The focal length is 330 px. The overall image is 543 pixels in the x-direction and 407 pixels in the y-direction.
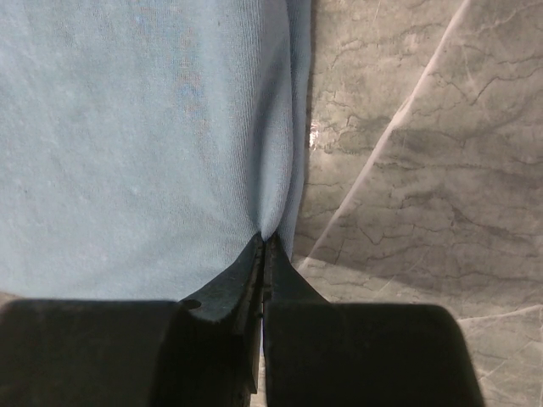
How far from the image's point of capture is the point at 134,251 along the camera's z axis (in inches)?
6.78

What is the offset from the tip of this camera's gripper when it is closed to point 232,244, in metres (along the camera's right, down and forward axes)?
(-0.016, 0.001, 0.003)

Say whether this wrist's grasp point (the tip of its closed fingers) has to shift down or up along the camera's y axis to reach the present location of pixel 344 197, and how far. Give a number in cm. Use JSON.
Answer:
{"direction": "up", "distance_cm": 2.0}

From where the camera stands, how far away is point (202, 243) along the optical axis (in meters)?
0.156

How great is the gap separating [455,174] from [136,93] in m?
0.124

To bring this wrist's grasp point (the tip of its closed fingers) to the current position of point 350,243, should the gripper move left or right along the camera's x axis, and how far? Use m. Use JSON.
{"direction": "right", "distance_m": 0.036}

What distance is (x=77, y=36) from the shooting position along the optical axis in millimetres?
128

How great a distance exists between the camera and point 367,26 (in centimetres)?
10.1

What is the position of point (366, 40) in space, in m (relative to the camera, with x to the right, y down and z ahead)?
(0.027, -0.050, 0.103)

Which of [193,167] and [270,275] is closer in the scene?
[270,275]

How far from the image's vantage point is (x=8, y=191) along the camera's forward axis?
7.15 inches

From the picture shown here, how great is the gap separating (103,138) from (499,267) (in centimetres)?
17.1

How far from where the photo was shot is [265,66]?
108 millimetres

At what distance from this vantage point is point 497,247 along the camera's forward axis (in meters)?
0.120

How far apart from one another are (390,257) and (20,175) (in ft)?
0.619

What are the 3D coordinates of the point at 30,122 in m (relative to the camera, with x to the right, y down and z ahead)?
(-0.117, -0.037, 0.156)

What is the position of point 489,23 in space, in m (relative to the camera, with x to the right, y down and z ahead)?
(0.058, -0.049, 0.091)

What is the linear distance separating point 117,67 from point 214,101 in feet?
0.144

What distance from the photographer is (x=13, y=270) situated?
8.42 inches

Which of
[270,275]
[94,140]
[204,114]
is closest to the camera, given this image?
[270,275]

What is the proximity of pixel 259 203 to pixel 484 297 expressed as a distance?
3.83 inches

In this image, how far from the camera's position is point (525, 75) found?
9.4 cm

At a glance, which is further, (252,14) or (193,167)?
(193,167)

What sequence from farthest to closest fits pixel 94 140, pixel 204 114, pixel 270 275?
pixel 94 140 > pixel 204 114 > pixel 270 275

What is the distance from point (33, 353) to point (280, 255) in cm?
8.7

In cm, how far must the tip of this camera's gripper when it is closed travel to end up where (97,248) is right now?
9.8
